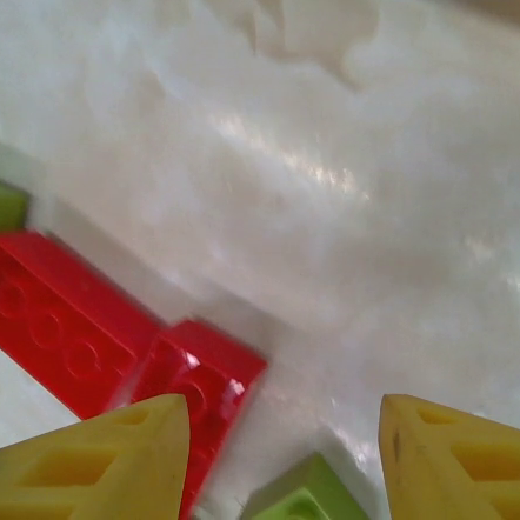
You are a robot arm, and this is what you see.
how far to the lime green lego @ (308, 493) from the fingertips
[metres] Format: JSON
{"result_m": 0.056}
